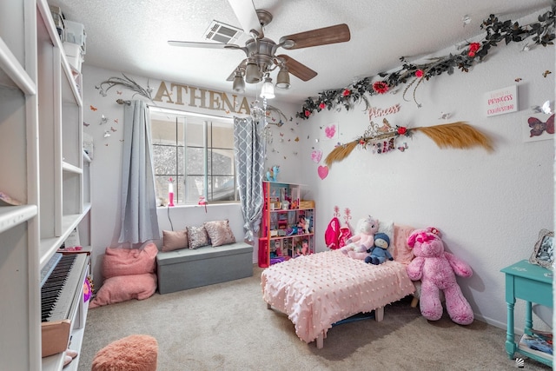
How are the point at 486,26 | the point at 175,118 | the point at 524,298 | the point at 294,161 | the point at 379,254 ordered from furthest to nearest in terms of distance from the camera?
1. the point at 294,161
2. the point at 175,118
3. the point at 379,254
4. the point at 486,26
5. the point at 524,298

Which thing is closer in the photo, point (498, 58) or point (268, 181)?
point (498, 58)

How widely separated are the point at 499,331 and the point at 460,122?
70.2 inches

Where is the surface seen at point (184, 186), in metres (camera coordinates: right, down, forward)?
(-1.25, 0.01, 3.53)

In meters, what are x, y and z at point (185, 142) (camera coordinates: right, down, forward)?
(-1.24, -0.57, 3.53)

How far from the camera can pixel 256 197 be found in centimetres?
376

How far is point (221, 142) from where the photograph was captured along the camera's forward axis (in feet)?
12.4

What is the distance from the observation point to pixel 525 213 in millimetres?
2043

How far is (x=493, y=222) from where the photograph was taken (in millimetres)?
2209

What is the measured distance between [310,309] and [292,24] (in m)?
2.17

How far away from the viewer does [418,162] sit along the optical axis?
2725 millimetres

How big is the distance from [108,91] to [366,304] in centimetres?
341

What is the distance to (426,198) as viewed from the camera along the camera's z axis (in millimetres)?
2662

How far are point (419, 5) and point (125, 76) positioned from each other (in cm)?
297

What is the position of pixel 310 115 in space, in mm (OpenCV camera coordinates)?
(505, -1092, 4094)

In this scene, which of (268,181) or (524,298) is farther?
(268,181)

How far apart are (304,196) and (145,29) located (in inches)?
117

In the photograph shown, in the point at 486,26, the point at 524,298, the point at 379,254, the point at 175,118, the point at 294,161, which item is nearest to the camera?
the point at 524,298

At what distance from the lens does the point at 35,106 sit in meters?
0.66

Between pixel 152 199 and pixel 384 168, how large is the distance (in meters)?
2.73

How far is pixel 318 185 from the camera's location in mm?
3992

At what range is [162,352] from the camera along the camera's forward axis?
192cm

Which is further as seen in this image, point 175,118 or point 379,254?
point 175,118
